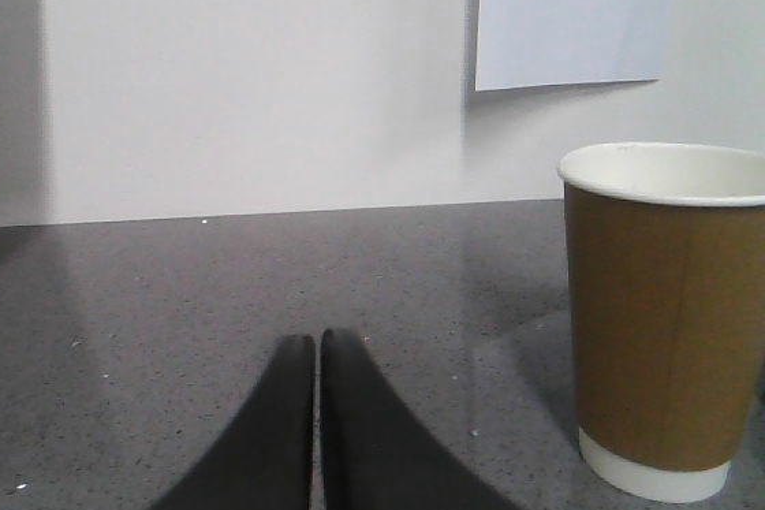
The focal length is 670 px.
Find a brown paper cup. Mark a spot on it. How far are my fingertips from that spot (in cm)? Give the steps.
Where the fingertips would meet: at (313, 376), depth: about 12.0 cm
Brown paper cup: at (668, 317), depth: about 24.2 cm
Ahead = object depth - fingertip depth = 24.2 - 12.0 = 12.2 cm
Right of the fingertips: about 12.7 cm
Down from the fingertips: about 0.9 cm
Straight-line distance = sqrt(ahead^2 + right^2 + down^2) = sqrt(12.2^2 + 12.7^2 + 0.9^2) = 17.6 cm
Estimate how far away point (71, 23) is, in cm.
60.6
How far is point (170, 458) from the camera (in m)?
0.302
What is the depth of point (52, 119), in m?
0.628
